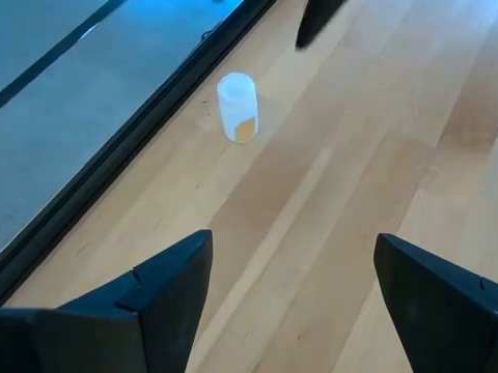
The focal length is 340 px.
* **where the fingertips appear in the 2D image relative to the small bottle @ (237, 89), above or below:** below
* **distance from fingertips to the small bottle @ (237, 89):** 198 mm
